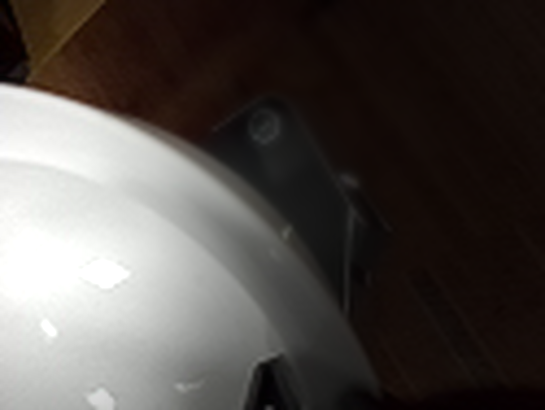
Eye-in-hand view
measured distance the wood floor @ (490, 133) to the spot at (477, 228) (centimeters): 19.4
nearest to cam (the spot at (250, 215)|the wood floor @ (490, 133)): spot at (250, 215)
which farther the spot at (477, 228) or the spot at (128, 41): spot at (128, 41)
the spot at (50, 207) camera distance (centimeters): 16.7
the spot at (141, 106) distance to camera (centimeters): 107.5
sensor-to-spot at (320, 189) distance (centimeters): 62.9
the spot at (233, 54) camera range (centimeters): 96.2
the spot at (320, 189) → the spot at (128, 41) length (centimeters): 77.3
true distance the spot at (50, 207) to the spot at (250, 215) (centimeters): 9.9
